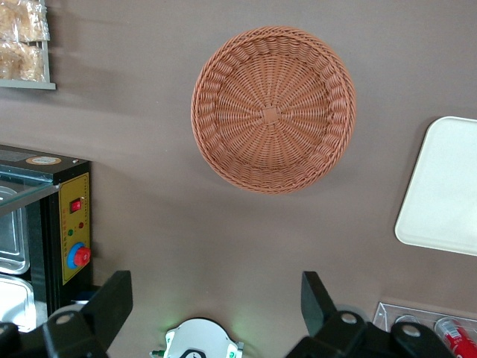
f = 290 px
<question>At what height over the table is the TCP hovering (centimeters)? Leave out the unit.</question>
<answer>44.9</answer>
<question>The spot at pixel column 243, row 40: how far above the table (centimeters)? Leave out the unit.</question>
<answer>5.8</answer>
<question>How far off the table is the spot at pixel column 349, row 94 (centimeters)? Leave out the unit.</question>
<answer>5.8</answer>
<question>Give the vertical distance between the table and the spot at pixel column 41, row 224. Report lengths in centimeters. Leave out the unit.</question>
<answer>13.5</answer>
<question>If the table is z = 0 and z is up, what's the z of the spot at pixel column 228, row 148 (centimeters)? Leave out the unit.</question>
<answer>1.8</answer>
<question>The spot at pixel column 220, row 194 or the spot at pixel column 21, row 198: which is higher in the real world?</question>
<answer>spot at pixel column 21, row 198</answer>
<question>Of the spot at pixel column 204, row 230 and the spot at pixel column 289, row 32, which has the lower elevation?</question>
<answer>spot at pixel column 204, row 230</answer>
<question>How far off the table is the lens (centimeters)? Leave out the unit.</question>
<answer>58.8</answer>
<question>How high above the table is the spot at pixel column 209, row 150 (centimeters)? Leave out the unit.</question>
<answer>4.9</answer>
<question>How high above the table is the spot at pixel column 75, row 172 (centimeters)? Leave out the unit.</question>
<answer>5.7</answer>
